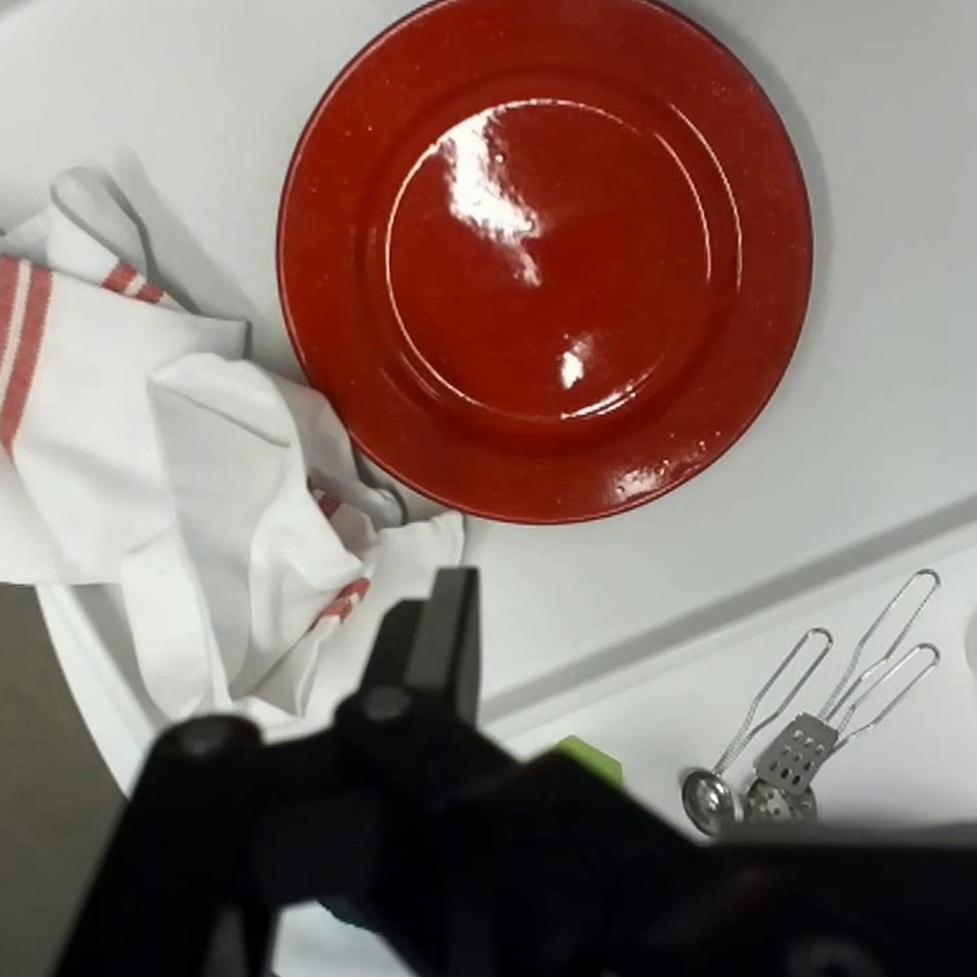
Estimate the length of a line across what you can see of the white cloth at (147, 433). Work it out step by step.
Real size ~ 17.5 cm
Edges: (8, 581), (246, 330)
Size in the image = sqrt((246 - 8)**2 + (581 - 330)**2) = 346 px
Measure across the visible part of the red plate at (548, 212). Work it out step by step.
Real size ~ 25.5 cm
Edges: (278, 261), (810, 261)
Size in the image = 810 - 278 = 532 px
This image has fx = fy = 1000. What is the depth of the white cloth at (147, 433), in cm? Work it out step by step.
Distance from the camera = focal length * real size / size in the image = 1000 * 17.5 / 346 = 50.6 cm
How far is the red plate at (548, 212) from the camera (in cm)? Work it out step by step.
Distance from the camera = focal length * real size / size in the image = 1000 * 25.5 / 532 = 47.9 cm
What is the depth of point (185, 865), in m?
0.09
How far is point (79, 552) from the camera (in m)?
0.49
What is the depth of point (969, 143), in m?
0.48
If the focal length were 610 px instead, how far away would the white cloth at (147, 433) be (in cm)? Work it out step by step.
Distance from the camera = focal length * real size / size in the image = 610 * 17.5 / 346 = 30.9 cm
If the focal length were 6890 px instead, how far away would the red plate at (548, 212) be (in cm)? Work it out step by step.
Distance from the camera = focal length * real size / size in the image = 6890 * 25.5 / 532 = 330.3 cm
